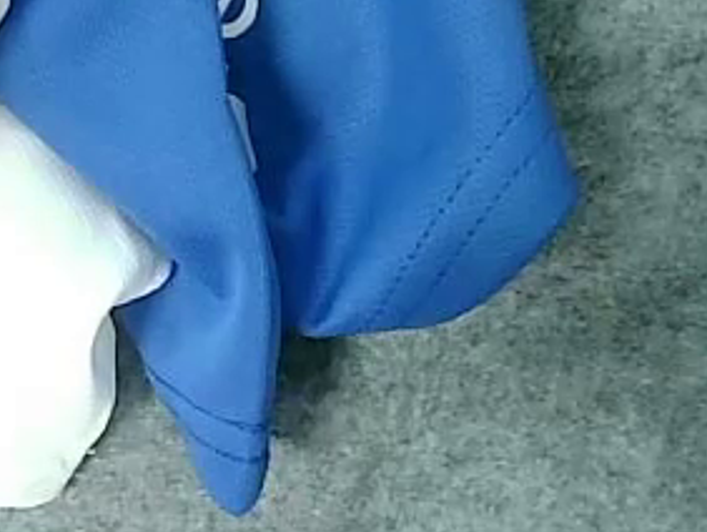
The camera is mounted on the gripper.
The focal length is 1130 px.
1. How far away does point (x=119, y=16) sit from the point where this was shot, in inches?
7.9 in
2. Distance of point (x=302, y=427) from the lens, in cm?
24.4 cm
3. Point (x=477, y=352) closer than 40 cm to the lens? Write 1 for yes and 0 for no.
1
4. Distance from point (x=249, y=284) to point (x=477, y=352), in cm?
6.0 cm
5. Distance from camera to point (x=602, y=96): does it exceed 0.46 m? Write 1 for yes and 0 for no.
0
